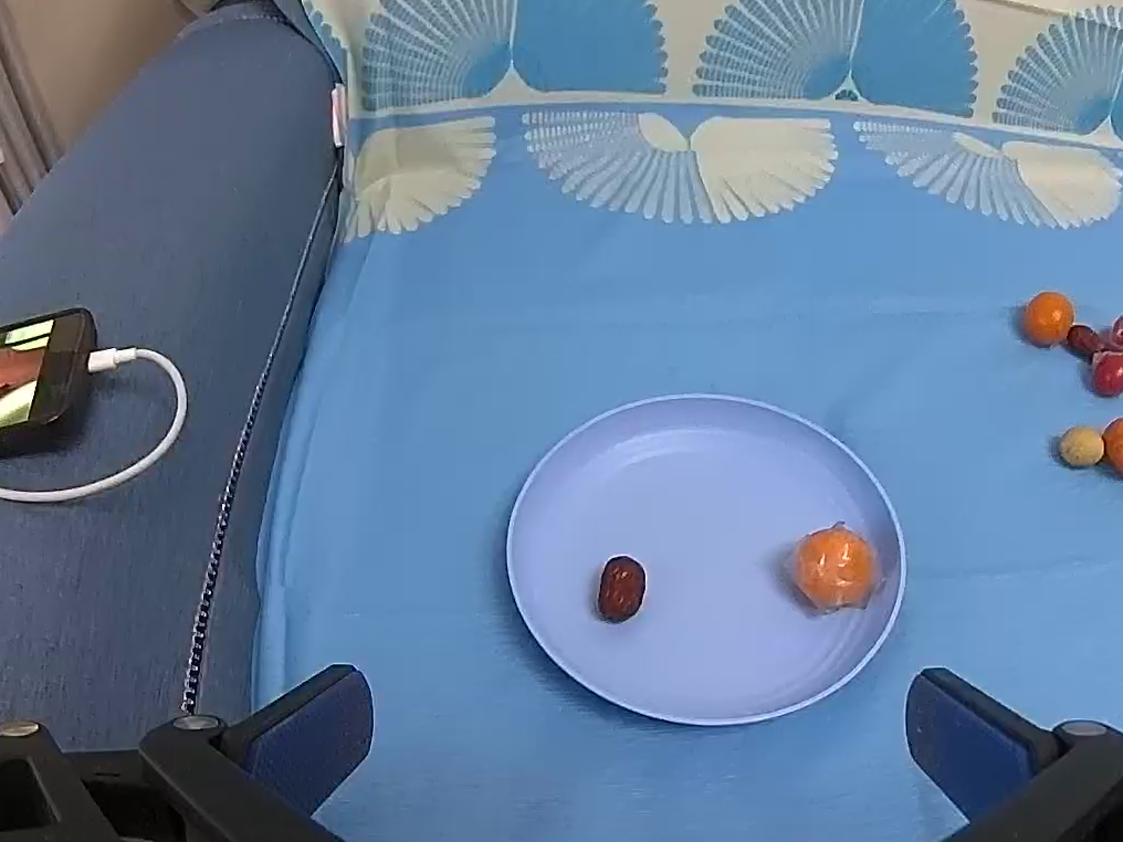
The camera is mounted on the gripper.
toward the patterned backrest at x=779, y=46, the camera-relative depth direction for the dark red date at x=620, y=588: farther
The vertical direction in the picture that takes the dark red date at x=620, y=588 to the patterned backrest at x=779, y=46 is up.
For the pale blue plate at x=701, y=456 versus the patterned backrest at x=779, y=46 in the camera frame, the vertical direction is down.
